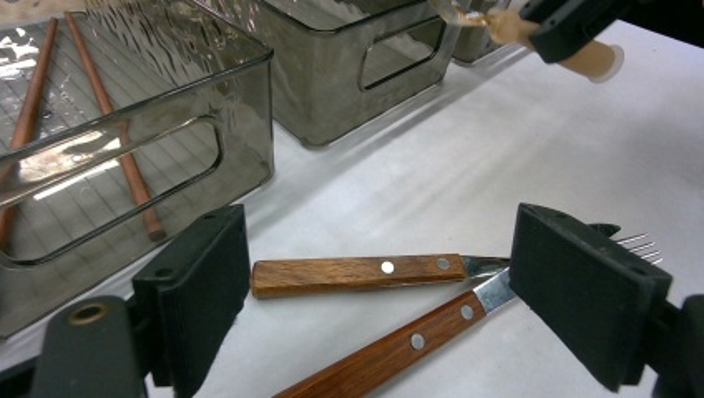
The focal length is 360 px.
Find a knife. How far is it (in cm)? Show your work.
Pixel: (284, 277)
Opposite edges: (379, 258), (380, 286)
Apparent span = √((380 - 379)² + (286 - 258)²) = 28 px
Real span ≈ 1.3 cm
Distance = focal length × real span / apparent span = 360 × 1.3 / 28 = 16.7 cm
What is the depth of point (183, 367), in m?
0.068
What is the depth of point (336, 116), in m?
0.219
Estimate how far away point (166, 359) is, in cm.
6.7
